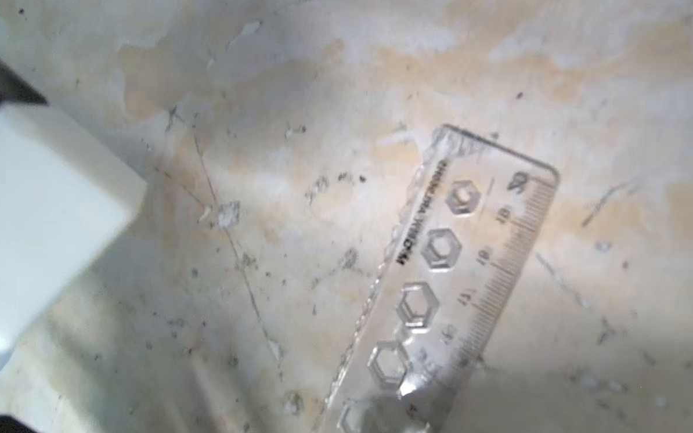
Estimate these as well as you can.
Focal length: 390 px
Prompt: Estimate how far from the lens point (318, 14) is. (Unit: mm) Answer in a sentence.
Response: The depth of point (318, 14) is 117 mm.

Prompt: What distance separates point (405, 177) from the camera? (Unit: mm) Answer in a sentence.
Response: From the lens, point (405, 177) is about 100 mm away.

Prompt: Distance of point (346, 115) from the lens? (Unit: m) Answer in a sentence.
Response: Point (346, 115) sits 0.110 m from the camera.

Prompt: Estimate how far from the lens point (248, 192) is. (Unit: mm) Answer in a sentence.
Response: From the lens, point (248, 192) is about 124 mm away.

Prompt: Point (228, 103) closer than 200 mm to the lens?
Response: Yes

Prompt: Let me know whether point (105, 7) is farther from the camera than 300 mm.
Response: No

